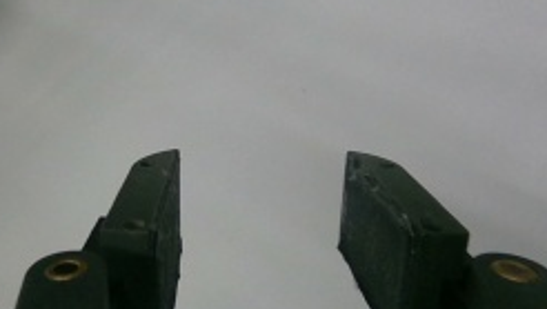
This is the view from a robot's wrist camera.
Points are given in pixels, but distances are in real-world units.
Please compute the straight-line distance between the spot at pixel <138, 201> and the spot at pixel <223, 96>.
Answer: The real-world distance between the spot at pixel <138, 201> and the spot at pixel <223, 96> is approximately 17.0 centimetres.
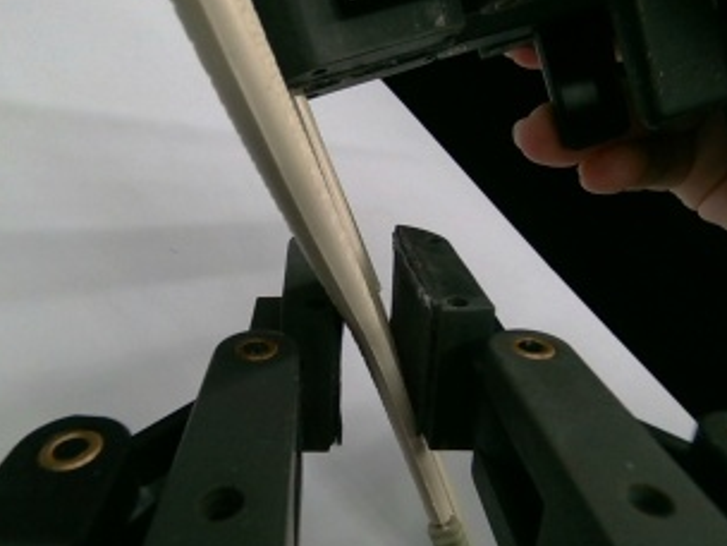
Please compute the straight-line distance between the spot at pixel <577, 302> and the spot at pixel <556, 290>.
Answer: The real-world distance between the spot at pixel <577, 302> and the spot at pixel <556, 290> is approximately 2.6 centimetres.
